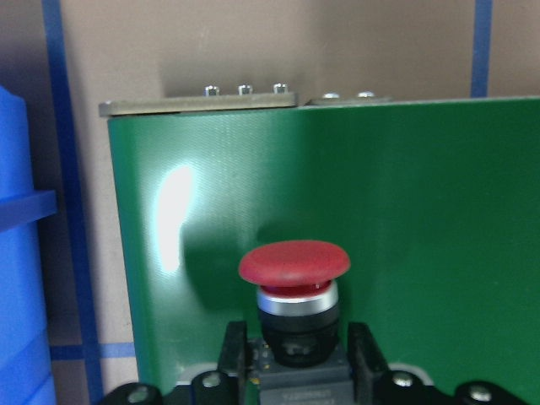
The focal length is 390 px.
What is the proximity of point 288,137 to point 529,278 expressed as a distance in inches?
4.85

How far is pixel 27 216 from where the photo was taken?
19.9 cm

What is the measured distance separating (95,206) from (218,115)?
11.8cm

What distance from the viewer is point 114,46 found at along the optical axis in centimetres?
21.8

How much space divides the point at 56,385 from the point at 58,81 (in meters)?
0.19

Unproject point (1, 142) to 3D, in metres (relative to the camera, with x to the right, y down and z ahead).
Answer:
(-0.132, -0.030, 0.190)

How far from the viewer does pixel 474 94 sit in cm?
22.8

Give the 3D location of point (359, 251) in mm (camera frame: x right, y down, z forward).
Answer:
(38, 20, 169)

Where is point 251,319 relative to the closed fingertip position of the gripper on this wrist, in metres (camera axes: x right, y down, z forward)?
(-0.022, -0.007, 0.012)

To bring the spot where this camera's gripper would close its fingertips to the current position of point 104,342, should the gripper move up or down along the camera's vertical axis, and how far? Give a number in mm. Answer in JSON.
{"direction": "down", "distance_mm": 31}

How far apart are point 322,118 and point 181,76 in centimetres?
10.2

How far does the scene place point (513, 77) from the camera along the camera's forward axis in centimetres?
22.8

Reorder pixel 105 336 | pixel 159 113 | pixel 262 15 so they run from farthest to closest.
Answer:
pixel 105 336, pixel 262 15, pixel 159 113

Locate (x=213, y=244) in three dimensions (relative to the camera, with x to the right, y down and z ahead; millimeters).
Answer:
(-25, 17, 166)

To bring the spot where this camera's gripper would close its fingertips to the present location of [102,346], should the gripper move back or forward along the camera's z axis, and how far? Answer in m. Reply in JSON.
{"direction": "forward", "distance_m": 0.089}

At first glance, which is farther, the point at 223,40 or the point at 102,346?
the point at 102,346

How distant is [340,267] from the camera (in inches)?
5.55

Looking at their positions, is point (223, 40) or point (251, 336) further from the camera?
point (223, 40)

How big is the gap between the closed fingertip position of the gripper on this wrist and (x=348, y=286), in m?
0.03

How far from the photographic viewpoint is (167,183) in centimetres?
16.2

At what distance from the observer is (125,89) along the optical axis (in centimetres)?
22.2

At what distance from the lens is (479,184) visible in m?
0.17

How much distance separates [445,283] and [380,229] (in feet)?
0.13

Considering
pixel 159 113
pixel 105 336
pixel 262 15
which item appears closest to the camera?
pixel 159 113

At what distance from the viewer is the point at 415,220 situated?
0.551 ft

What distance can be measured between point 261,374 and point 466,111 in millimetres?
132
